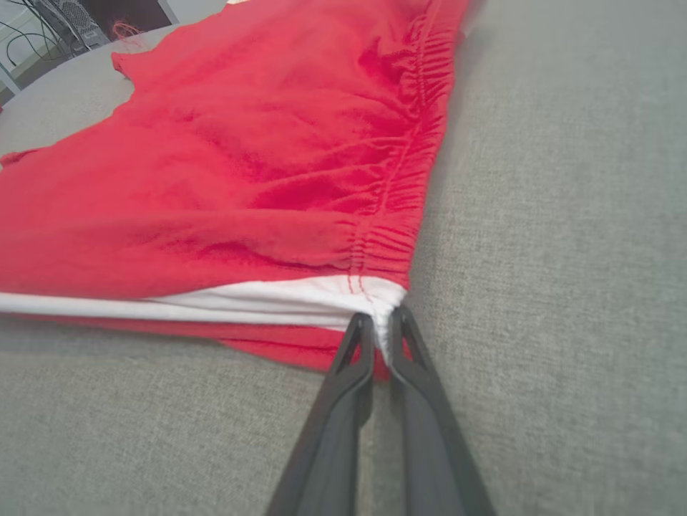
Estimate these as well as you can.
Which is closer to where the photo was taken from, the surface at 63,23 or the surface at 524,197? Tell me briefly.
That's the surface at 524,197.
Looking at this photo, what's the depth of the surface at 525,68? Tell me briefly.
About 6.5in from the camera.
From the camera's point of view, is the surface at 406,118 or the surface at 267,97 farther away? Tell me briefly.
The surface at 267,97, I'd say.
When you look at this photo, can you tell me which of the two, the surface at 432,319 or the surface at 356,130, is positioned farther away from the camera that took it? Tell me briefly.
I'd go with the surface at 356,130.
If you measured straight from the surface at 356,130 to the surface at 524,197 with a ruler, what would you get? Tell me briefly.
Roughly 3.1in in a straight line.
